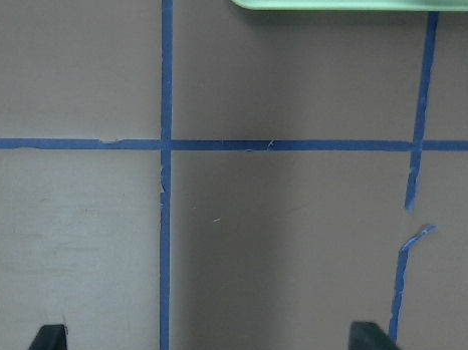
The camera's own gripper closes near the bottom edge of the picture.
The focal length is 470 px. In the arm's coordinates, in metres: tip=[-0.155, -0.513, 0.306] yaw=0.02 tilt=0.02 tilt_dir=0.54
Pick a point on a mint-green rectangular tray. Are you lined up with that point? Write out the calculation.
Mint-green rectangular tray: at (416, 1)
Where the gripper would land: (188, 201)
Error right in the image ≈ 0.203 m
Error up in the image ≈ 0.174 m
Image right, in the arm's axes = (cos(yaw), sin(yaw)) = (cos(0.02), sin(0.02)) = (1.000, 0.020)
Image up, in the arm's axes = (-sin(yaw), cos(yaw)) = (-0.020, 1.000)
Move = error right × image right + error up × image up = 0.203 × (1.000, 0.020) + 0.174 × (-0.020, 1.000) = (0.200, 0.178) m
Goal = tip + move = (-0.155, -0.513) + (0.200, 0.178) = (0.045, -0.335) m
Length of the move = √(0.200² + 0.178²) = 0.268 m
Lined up (within 0.02 m)? 0.268 ≥ 0.02, so no
